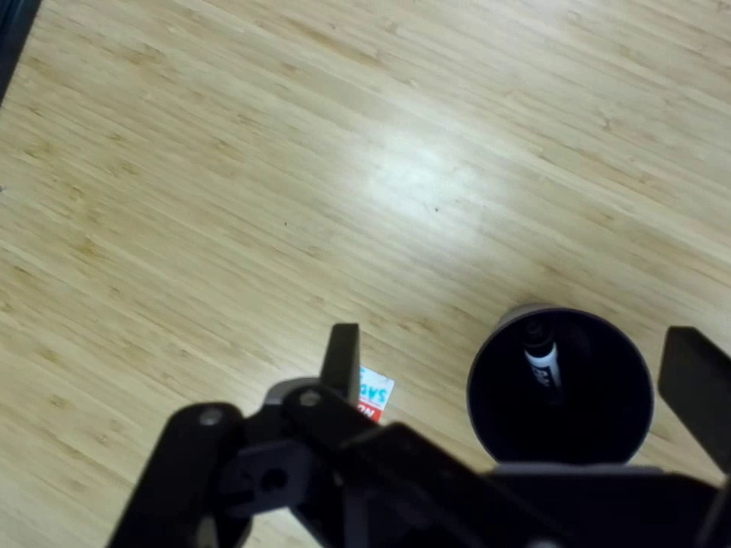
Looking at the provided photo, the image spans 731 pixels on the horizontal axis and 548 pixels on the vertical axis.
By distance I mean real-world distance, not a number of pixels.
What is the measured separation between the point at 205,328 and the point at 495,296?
223mm

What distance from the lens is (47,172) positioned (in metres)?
0.47

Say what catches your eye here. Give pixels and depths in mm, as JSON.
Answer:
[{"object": "marker", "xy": [542, 364], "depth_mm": 318}, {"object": "table", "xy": [211, 250], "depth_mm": 438}]

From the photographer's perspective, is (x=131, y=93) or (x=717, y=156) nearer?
(x=717, y=156)

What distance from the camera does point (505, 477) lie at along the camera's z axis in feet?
0.30

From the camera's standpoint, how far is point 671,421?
0.37 meters

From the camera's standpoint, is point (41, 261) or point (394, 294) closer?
point (394, 294)

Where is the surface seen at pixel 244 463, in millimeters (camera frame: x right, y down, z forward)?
(-23, 36, 109)

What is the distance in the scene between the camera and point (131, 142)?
448 millimetres

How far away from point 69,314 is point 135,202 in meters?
0.11

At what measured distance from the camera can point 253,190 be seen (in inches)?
16.82

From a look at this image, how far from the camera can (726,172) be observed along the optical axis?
0.35 meters

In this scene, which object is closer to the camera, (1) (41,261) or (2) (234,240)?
(2) (234,240)

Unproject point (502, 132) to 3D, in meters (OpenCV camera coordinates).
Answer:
(0.095, -0.099, 0.382)

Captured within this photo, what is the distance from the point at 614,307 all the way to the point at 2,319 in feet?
1.58

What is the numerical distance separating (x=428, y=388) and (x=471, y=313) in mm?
64

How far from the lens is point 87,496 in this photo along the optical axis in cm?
47.3

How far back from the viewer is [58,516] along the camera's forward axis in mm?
480
